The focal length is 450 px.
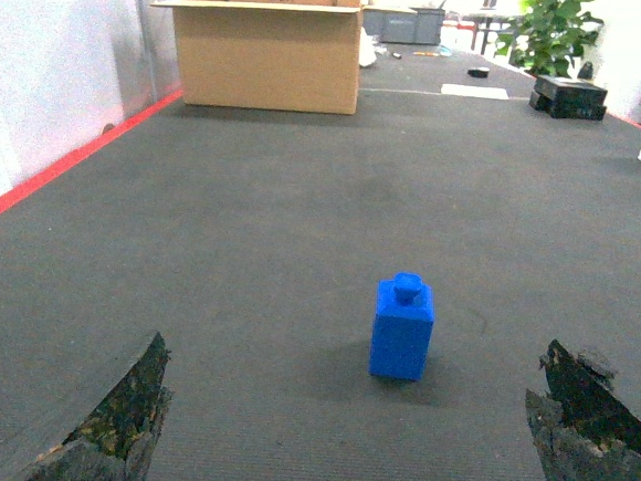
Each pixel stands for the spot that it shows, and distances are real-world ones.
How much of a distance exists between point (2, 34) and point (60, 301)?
492mm

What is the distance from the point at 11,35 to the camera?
71.1 cm

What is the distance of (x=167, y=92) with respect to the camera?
133.6 cm

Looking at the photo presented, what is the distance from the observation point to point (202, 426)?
0.34m

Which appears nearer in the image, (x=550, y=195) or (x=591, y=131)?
(x=550, y=195)

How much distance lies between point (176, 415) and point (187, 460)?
43 millimetres

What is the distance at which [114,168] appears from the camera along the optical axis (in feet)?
2.64

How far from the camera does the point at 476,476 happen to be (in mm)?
315

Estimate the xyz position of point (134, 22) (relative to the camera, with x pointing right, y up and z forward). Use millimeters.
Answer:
(-458, 537, 1113)

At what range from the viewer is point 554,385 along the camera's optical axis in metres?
0.09

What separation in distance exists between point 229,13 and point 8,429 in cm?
101.5

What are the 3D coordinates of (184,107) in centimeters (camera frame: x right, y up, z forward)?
(-35.8, 34.9, 118.5)

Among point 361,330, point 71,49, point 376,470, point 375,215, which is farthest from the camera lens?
point 71,49

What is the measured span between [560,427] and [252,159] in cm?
81.7

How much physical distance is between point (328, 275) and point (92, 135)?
2.279ft

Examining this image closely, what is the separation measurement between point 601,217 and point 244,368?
0.60 meters

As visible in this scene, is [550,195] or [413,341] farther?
[550,195]

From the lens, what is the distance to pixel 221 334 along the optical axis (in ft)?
1.42

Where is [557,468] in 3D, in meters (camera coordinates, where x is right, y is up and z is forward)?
(0.047, -0.046, 0.087)

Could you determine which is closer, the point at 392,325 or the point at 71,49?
the point at 392,325

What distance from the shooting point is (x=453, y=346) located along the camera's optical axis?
1.389ft

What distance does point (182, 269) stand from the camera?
52.8 cm

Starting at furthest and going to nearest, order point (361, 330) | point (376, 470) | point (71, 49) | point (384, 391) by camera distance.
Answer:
point (71, 49) → point (361, 330) → point (384, 391) → point (376, 470)
